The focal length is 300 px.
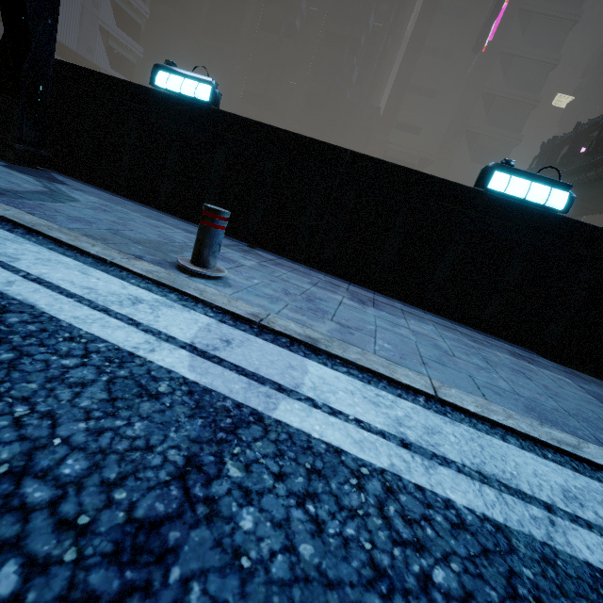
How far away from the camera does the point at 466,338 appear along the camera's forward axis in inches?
156

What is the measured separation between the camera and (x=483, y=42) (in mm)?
46656

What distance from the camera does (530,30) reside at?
4809cm

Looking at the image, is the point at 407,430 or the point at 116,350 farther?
the point at 407,430

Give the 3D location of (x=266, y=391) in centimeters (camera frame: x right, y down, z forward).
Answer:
(-16, 41, 138)

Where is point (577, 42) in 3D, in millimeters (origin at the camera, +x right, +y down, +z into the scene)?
(71811, -67392, 78562)

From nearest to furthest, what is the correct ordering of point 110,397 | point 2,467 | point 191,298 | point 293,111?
point 2,467 < point 110,397 < point 191,298 < point 293,111

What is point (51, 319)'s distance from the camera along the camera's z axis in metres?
1.35

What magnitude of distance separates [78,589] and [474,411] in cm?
198

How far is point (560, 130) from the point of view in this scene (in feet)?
189

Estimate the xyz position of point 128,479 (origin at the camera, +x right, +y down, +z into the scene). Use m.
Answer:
(-0.46, 0.47, 0.80)

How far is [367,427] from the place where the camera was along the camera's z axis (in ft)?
4.52

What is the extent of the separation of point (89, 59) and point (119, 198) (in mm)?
60797

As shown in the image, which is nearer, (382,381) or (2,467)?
(2,467)

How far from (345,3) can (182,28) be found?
1288 inches

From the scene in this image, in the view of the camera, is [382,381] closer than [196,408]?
No

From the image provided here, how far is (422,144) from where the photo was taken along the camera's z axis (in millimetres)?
54062

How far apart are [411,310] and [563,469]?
9.89 feet

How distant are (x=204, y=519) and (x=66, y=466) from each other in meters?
0.38

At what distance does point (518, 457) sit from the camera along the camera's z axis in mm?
1596

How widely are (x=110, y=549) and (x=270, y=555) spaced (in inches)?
14.2

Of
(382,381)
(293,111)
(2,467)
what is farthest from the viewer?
(293,111)

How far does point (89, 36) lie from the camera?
4509 centimetres
